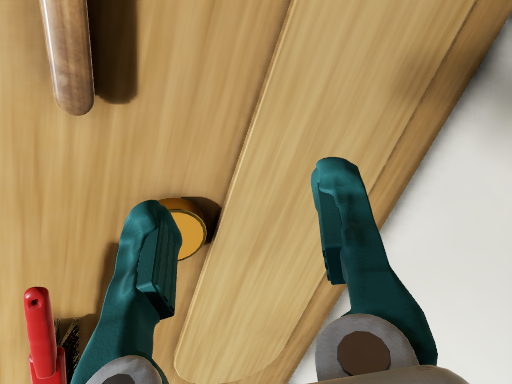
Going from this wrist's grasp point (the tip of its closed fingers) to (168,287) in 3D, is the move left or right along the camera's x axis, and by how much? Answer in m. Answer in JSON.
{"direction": "left", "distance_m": 0.022}

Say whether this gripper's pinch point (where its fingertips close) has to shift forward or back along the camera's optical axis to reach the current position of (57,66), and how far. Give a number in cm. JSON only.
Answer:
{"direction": "forward", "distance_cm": 12.9}

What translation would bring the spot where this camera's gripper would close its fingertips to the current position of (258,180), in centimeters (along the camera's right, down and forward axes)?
(0.8, -1.9, 26.8)

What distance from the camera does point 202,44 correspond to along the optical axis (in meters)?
0.307

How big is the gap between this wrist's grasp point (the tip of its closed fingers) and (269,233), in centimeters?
32.3

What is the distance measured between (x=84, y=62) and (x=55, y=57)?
0.020 m

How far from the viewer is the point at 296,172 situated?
401mm

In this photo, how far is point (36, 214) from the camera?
346 mm

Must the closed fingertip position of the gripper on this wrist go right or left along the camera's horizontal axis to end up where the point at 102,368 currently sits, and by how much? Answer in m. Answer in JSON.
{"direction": "left", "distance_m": 0.029}

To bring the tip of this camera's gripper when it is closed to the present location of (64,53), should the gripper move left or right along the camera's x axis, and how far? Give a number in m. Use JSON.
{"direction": "left", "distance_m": 0.141}

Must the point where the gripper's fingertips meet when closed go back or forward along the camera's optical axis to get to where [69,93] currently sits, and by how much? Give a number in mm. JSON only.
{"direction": "forward", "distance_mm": 141}

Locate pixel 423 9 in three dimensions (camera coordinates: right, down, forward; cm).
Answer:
(17.4, -19.0, 33.9)

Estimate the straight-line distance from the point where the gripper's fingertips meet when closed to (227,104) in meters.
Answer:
0.243

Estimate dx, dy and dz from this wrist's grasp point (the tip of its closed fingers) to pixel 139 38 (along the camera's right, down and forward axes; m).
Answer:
(-0.098, -0.141, 0.166)

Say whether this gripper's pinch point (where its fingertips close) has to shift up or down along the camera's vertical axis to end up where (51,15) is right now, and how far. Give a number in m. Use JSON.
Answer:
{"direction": "up", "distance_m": 0.132}

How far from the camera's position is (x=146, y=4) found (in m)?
0.278

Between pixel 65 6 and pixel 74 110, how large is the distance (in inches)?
3.02

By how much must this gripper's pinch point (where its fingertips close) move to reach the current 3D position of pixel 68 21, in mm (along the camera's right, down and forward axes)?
(-133, -130, 117)

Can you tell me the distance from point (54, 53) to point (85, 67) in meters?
0.022

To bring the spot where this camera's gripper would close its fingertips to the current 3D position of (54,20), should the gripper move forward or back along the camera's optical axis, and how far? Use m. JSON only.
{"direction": "forward", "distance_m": 0.114}
